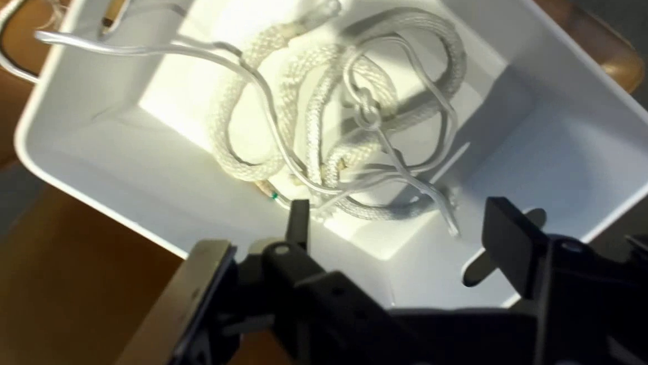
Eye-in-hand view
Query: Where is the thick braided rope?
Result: The thick braided rope is in the white bin.
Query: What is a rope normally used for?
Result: A rope is normally used for tying, pulling or securing things.
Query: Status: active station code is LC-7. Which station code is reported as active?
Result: The active station code is LC-7.
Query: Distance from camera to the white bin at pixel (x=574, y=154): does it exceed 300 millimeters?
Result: yes
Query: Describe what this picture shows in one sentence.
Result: A black gripper is held over a white plastic bin containing a coiled, braided white rope and a thinner white cord.
